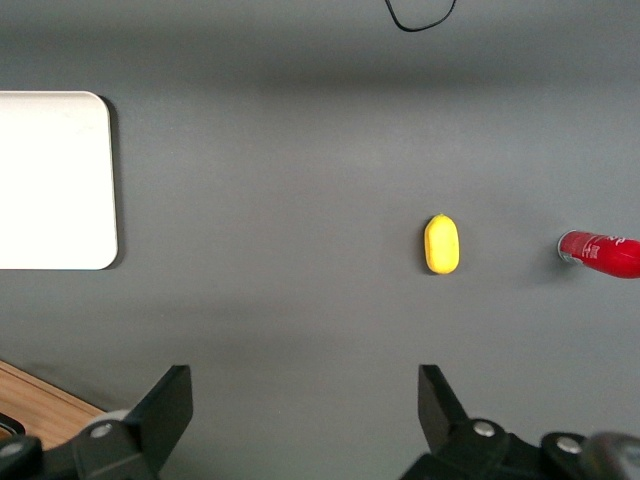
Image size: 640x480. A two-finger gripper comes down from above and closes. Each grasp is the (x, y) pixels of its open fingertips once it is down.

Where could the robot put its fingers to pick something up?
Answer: [[416, 244], [460, 242]]

